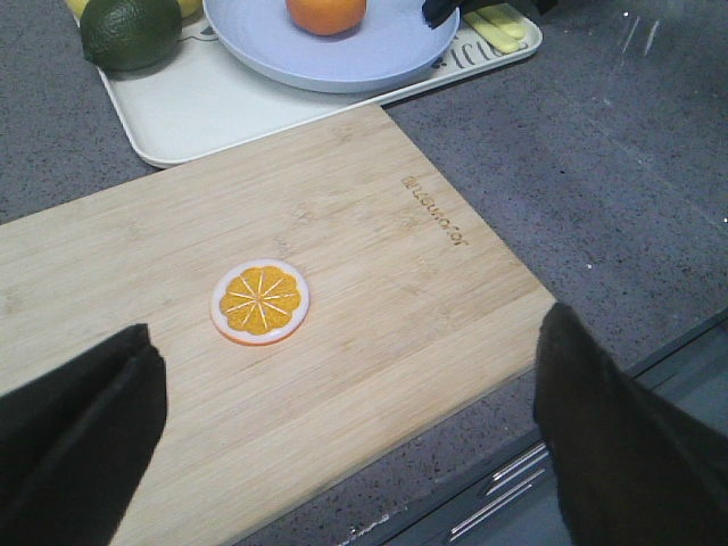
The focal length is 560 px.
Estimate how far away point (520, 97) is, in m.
0.481
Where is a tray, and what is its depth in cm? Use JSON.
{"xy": [193, 108], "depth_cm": 45.3}
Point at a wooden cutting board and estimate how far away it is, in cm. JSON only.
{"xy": [425, 315], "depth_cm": 32.8}
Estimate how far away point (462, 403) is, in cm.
30.0
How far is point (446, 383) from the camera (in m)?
0.304
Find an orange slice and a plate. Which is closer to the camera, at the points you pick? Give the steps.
Orange slice: pixel (258, 304), depth ≈ 32.4 cm
Plate: pixel (393, 46), depth ≈ 51.6 cm
Depths: 32.4 < 51.6
Closer: orange slice
